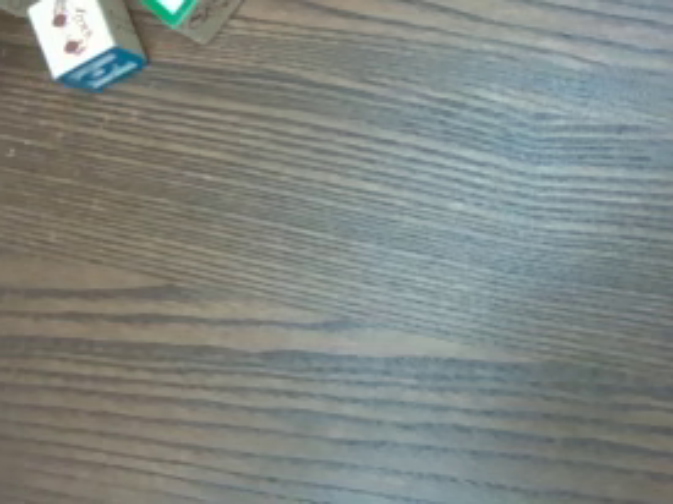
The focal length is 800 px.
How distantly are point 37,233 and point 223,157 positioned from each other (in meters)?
0.092

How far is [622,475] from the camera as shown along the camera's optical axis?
0.290m

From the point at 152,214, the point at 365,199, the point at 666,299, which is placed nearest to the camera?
the point at 666,299

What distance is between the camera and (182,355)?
331 millimetres

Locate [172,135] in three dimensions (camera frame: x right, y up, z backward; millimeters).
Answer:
(-68, 48, -331)

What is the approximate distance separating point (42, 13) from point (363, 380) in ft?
0.623

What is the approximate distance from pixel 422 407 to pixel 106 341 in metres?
0.138

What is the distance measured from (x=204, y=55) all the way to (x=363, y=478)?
183 millimetres

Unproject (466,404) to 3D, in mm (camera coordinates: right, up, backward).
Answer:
(50, -59, -303)

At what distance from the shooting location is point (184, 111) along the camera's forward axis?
1.081 ft

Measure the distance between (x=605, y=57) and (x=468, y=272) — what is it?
0.092 meters

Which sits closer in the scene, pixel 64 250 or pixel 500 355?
pixel 500 355

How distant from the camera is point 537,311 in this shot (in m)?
0.297

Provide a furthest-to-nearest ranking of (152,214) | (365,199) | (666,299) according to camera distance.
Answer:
(152,214)
(365,199)
(666,299)

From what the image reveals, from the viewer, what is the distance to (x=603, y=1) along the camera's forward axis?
29.2 centimetres

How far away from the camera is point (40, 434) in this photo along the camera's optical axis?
0.346 metres

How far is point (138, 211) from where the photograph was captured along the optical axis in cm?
33.5

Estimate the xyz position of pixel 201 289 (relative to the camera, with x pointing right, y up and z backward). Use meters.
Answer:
(-0.056, -0.016, -0.328)

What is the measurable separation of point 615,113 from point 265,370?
166mm

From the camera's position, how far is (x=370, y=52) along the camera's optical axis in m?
0.311

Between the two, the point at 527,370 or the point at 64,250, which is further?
the point at 64,250

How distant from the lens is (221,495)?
0.327 meters

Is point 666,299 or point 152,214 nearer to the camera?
point 666,299
